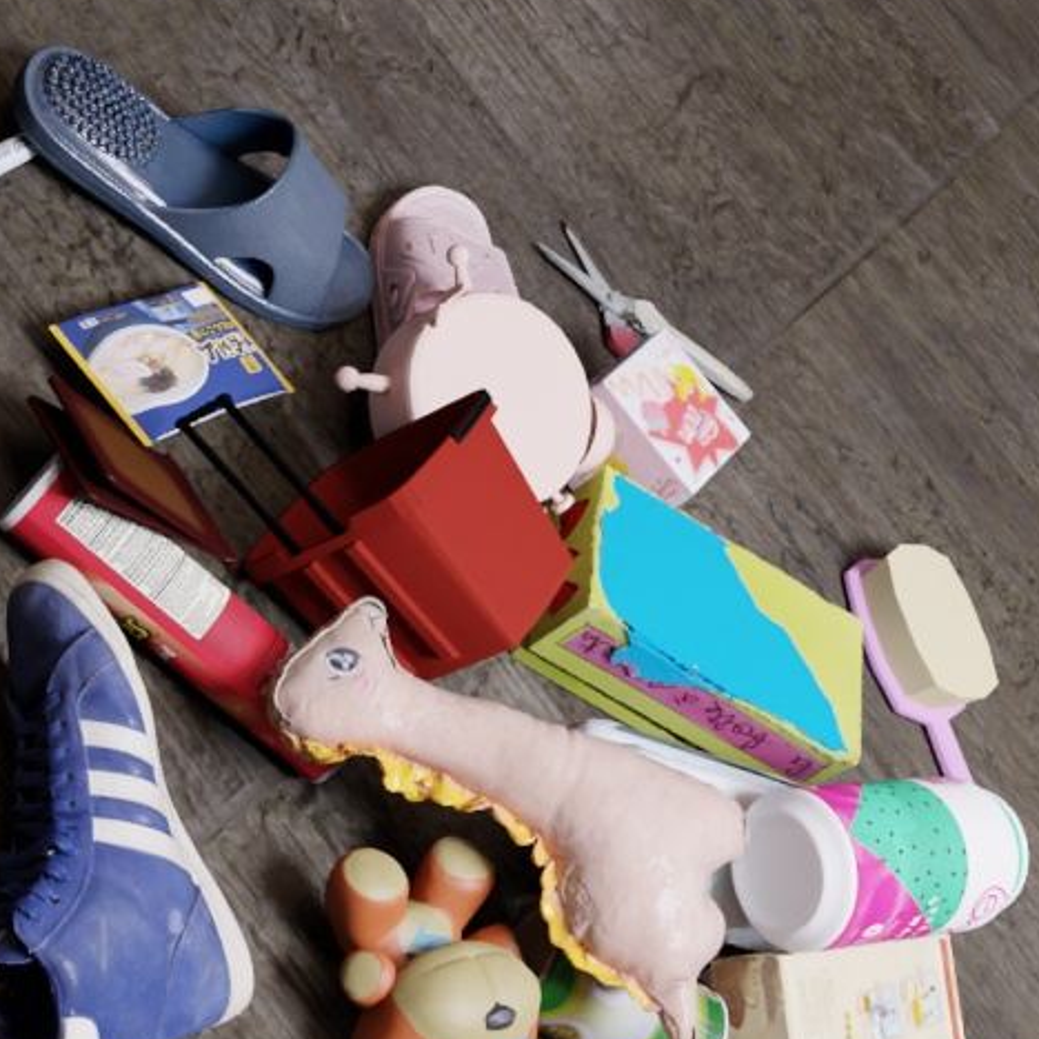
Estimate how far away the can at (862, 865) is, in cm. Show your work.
Edge pixels: (729, 882), (1029, 849)
Actual size parallel to the image plane ≈ 16.8 cm
Size in the image = √((1029 - 729)² + (882 - 849)²) = 302 px
Focal length ≈ 2040 px
Depth = focal length × actual size / size in the image = 2040 × 16.8 / 302 = 113.5 cm
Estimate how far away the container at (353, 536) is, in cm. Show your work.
Edge pixels: (181, 422), (566, 579)
Actual size parallel to the image plane ≈ 22.7 cm
Size in the image = √((566 - 181)² + (579 - 422)²) = 416 px
Depth = focal length × actual size / size in the image = 2040 × 22.7 / 416 = 111.3 cm
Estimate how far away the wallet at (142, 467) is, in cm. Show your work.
Edge pixels: (29, 400), (239, 560)
Actual size parallel to the image plane ≈ 13.8 cm
Size in the image = √((239 - 29)² + (560 - 400)²) = 264 px
Depth = focal length × actual size / size in the image = 2040 × 13.8 / 264 = 106.6 cm
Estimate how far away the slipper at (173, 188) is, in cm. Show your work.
Edge pixels: (31, 55), (369, 305)
Actual size parallel to the image plane ≈ 24.8 cm
Size in the image = √((369 - 31)² + (305 - 55)²) = 420 px
Depth = focal length × actual size / size in the image = 2040 × 24.8 / 420 = 120.5 cm
